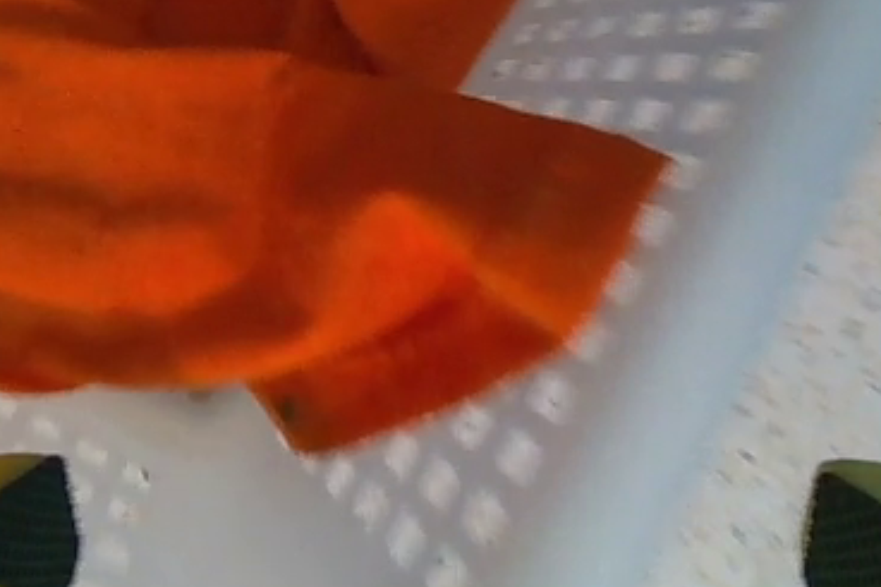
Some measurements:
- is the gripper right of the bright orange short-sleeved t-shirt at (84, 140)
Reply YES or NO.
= YES
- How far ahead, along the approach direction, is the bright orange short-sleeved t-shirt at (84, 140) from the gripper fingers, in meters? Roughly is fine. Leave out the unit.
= 0.07
